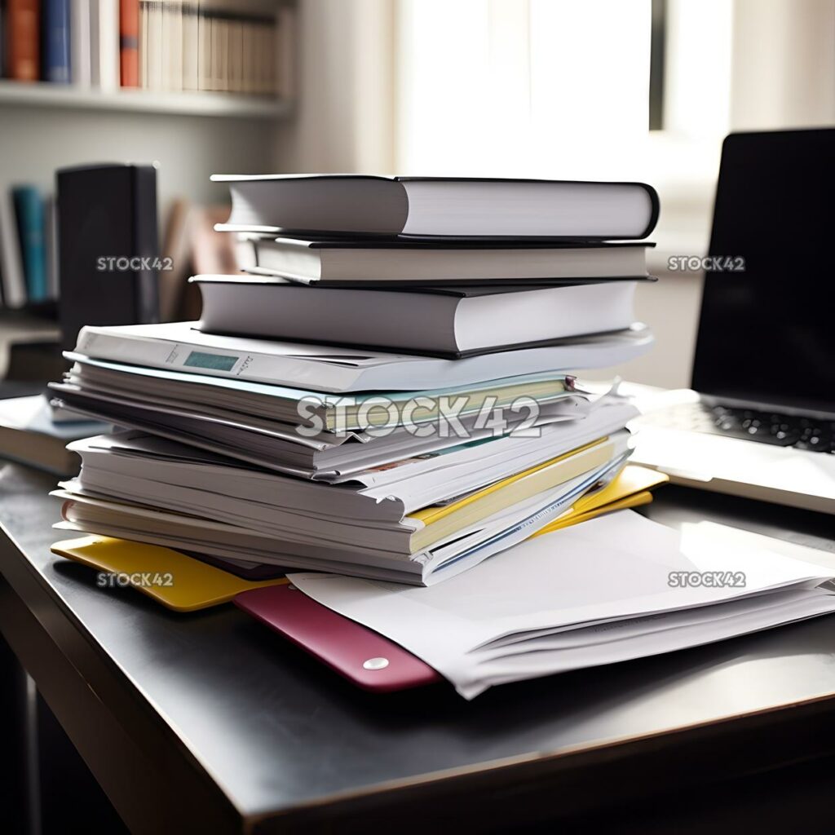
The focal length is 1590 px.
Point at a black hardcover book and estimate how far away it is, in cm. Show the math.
Location: (106, 246)
Endpoints: (104, 323), (109, 166)
Size in pixels = sqrt((109 - 104)^2 + (323 - 166)^2) = 157 px
Actual size ≈ 13.5 cm
Distance = focal length * actual size / size in pixels = 1590 * 13.5 / 157 = 136.7 cm
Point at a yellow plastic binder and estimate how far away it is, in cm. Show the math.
Location: (159, 571)
Endpoints: (52, 546), (284, 583)
Size in pixels = sqrt((284 - 52)^2 + (583 - 546)^2) = 235 px
Actual size ≈ 13.3 cm
Distance = focal length * actual size / size in pixels = 1590 * 13.3 / 235 = 90.0 cm
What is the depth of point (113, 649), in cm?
80.8
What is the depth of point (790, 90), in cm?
182.6
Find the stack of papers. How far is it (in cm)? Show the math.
Location: (373, 407)
Endpoints: (59, 486), (648, 336)
Size in pixels = sqrt((648 - 59)^2 + (486 - 336)^2) = 608 px
Actual size ≈ 35.3 cm
Distance = focal length * actual size / size in pixels = 1590 * 35.3 / 608 = 92.3 cm
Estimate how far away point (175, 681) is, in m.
0.77
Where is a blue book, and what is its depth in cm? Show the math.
Location: (32, 240)
Endpoints: (26, 185), (37, 302)
Size in pixels = sqrt((37 - 26)^2 + (302 - 185)^2) = 118 px
Actual size ≈ 21.9 cm
Distance = focal length * actual size / size in pixels = 1590 * 21.9 / 118 = 295.1 cm
